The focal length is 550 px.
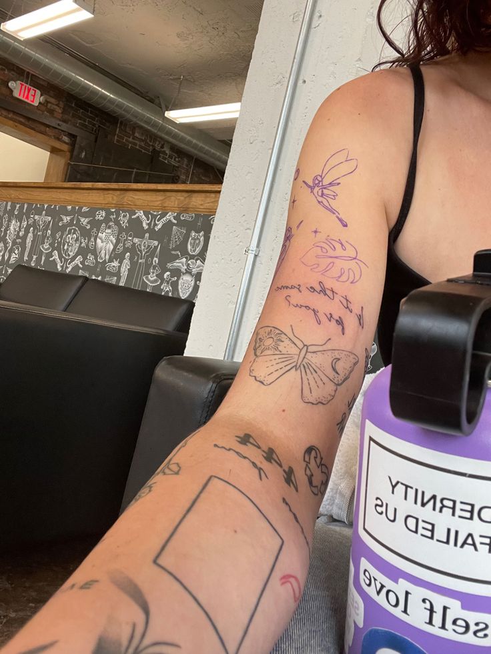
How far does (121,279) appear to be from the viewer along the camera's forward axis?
12.0 ft

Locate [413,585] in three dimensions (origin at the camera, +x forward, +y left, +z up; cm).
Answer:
(28, -9, -13)

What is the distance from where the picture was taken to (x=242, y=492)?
14.4 inches

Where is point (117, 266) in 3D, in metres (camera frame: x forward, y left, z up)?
(3.72, 0.87, 0.41)

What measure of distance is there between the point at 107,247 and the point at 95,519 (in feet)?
8.21

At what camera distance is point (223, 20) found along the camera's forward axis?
5.68m

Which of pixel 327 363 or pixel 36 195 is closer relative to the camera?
pixel 327 363

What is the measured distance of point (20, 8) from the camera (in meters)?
6.42

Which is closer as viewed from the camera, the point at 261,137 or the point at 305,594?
the point at 305,594

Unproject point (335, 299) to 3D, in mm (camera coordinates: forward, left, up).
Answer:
(559, -92, 28)

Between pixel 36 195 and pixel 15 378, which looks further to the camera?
pixel 36 195

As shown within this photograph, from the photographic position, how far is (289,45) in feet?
5.23

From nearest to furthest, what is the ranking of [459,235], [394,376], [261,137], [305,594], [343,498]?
[394,376], [305,594], [459,235], [343,498], [261,137]

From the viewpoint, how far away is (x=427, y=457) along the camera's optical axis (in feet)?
0.87

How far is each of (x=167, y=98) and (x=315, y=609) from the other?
884 cm

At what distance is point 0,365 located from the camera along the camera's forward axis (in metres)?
1.33

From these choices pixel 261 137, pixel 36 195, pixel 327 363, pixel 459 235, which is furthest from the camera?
pixel 36 195

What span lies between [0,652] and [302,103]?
1521 mm

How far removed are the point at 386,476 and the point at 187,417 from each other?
1.80 ft

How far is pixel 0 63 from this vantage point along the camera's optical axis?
750cm

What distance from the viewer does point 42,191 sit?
181 inches

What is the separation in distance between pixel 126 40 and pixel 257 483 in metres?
7.47

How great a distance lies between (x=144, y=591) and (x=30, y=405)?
124 centimetres
